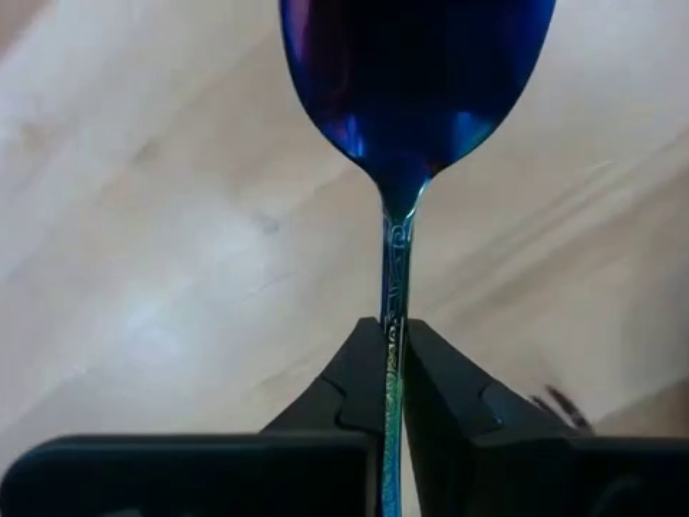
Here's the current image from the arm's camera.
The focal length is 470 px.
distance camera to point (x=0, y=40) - 0.15 meters.
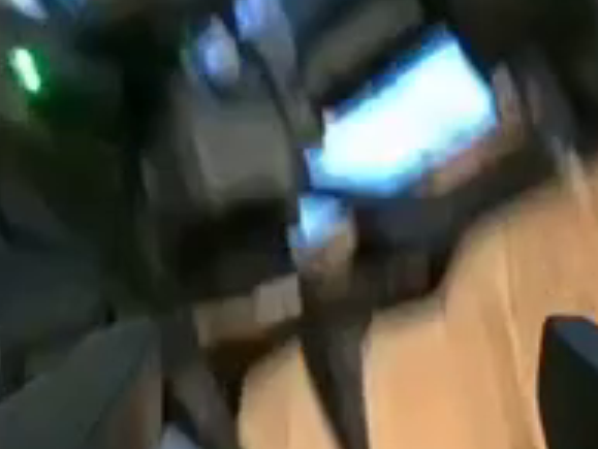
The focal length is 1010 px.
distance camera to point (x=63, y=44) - 0.36 meters.
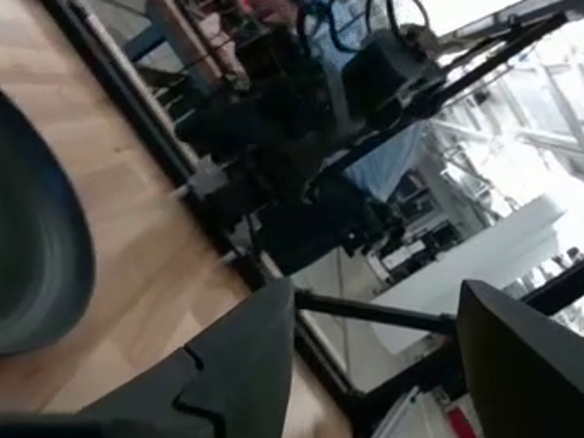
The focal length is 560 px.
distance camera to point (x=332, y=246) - 0.77 meters.
